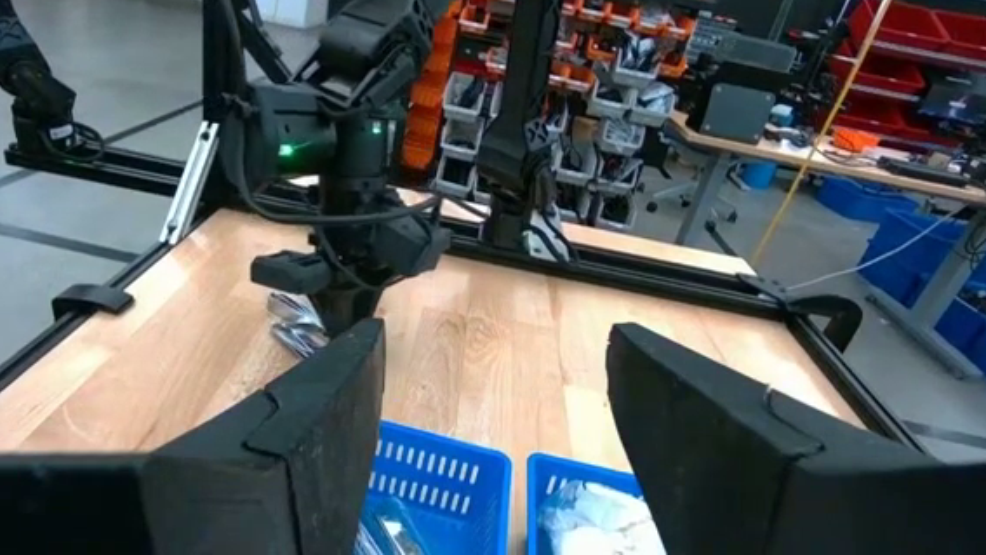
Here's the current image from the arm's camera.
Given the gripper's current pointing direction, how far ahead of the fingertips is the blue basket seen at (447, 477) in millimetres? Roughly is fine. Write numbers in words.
One hundred eighty-six millimetres.
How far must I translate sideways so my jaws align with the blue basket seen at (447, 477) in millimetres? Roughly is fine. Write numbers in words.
Four millimetres to the left.
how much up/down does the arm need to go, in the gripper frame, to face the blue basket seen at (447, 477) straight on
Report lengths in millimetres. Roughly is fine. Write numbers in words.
Two hundred nine millimetres down.
